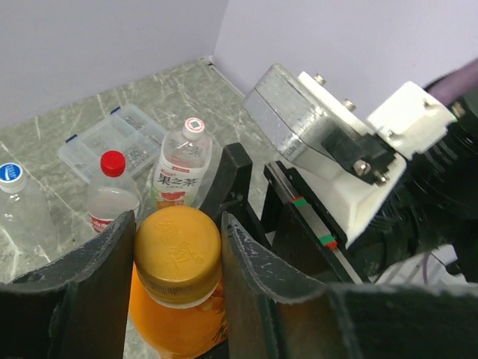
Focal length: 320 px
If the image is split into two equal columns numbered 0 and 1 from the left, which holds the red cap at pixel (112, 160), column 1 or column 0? column 0
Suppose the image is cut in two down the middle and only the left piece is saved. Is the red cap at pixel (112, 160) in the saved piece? yes
